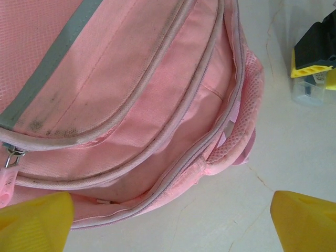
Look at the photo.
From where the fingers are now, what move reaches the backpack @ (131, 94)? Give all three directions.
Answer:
26 millimetres left, 31 millimetres up, 58 millimetres forward
